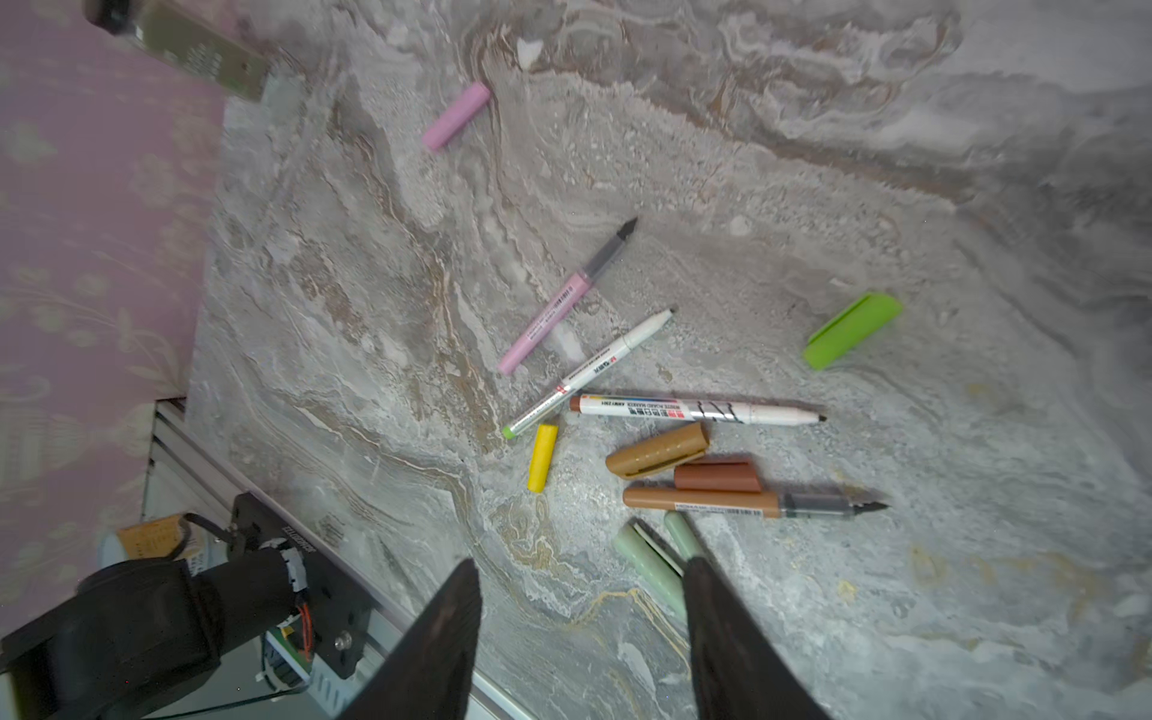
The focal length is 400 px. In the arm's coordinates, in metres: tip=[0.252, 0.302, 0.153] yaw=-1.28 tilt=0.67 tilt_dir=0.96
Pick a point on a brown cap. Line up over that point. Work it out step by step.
Brown cap: pixel (678, 446)
Where the gripper would land: (687, 461)
Offset right in the image ≈ -0.004 m
Offset up in the image ≈ 0.008 m
Image right, in the arm's axes = (cos(yaw), sin(yaw)) = (cos(-1.28), sin(-1.28)) = (0.287, -0.958)
Image up, in the arm's axes = (-sin(yaw), cos(yaw)) = (0.958, 0.287)
Move = offset right × image right + offset up × image up = -0.004 × (0.287, -0.958) + 0.008 × (0.958, 0.287) = (0.007, 0.006) m
New position = tip + move = (0.252, 0.302) + (0.007, 0.006) = (0.259, 0.308) m
Distance to move = √(0.007² + 0.006²) = 0.009 m
Lined up already (within 0.02 m)? 0.009 < 0.02, so yes
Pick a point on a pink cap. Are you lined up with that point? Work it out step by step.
Pink cap: pixel (462, 111)
Where the gripper would land: (687, 461)
Offset right in the image ≈ -0.146 m
Offset up in the image ≈ 0.212 m
Image right, in the arm's axes = (cos(yaw), sin(yaw)) = (cos(-1.28), sin(-1.28)) = (0.287, -0.958)
Image up, in the arm's axes = (-sin(yaw), cos(yaw)) = (0.958, 0.287)
Move = offset right × image right + offset up × image up = -0.146 × (0.287, -0.958) + 0.212 × (0.958, 0.287) = (0.161, 0.201) m
New position = tip + move = (0.252, 0.302) + (0.161, 0.201) = (0.413, 0.503) m
Distance to move = √(0.161² + 0.201²) = 0.258 m
Lined up (within 0.02 m)? 0.258 ≥ 0.02, so no
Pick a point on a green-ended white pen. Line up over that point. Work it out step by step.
Green-ended white pen: pixel (609, 356)
Where the gripper would land: (687, 461)
Offset right in the image ≈ -0.042 m
Offset up in the image ≈ 0.053 m
Image right, in the arm's axes = (cos(yaw), sin(yaw)) = (cos(-1.28), sin(-1.28)) = (0.287, -0.958)
Image up, in the arm's axes = (-sin(yaw), cos(yaw)) = (0.958, 0.287)
Move = offset right × image right + offset up × image up = -0.042 × (0.287, -0.958) + 0.053 × (0.958, 0.287) = (0.039, 0.055) m
New position = tip + move = (0.252, 0.302) + (0.039, 0.055) = (0.291, 0.357) m
Distance to move = √(0.039² + 0.055²) = 0.067 m
Lined up already (within 0.02 m)? 0.067 ≥ 0.02, so no
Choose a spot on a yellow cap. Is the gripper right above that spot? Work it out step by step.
Yellow cap: pixel (546, 433)
Where the gripper would land: (687, 461)
Offset right in the image ≈ -0.085 m
Offset up in the image ≈ 0.010 m
Image right, in the arm's axes = (cos(yaw), sin(yaw)) = (cos(-1.28), sin(-1.28)) = (0.287, -0.958)
Image up, in the arm's axes = (-sin(yaw), cos(yaw)) = (0.958, 0.287)
Move = offset right × image right + offset up × image up = -0.085 × (0.287, -0.958) + 0.010 × (0.958, 0.287) = (-0.015, 0.084) m
New position = tip + move = (0.252, 0.302) + (-0.015, 0.084) = (0.237, 0.386) m
Distance to move = √((-0.015)² + 0.084²) = 0.085 m
Lined up (within 0.02 m)? 0.085 ≥ 0.02, so no
